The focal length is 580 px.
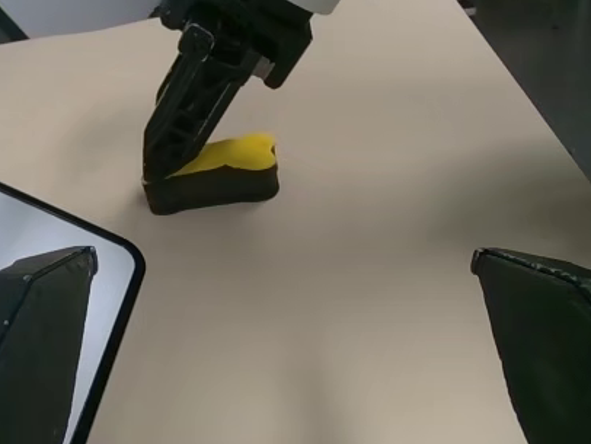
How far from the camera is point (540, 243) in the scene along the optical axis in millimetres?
270

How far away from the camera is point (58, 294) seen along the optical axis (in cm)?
8.0

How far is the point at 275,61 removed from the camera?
262 mm

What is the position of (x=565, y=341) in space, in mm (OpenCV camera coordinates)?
(35, 16, 79)

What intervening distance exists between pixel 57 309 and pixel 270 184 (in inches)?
9.48

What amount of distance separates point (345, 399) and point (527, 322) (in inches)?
5.42

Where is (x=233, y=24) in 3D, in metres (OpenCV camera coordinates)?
(-0.027, -0.085, 0.243)

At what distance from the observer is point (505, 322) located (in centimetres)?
9.6

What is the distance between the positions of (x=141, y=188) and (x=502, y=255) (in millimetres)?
273

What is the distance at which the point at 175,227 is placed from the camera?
0.304 metres

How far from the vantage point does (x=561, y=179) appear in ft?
1.000

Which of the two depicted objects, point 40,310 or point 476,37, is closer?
point 40,310

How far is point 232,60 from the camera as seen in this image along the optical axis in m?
0.253

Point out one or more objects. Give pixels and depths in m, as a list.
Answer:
- eraser [216, 175]: 0.314 m

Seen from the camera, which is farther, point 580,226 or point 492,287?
point 580,226

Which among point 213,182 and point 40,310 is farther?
point 213,182

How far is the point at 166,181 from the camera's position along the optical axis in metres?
0.313

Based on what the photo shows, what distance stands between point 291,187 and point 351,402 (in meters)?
0.139
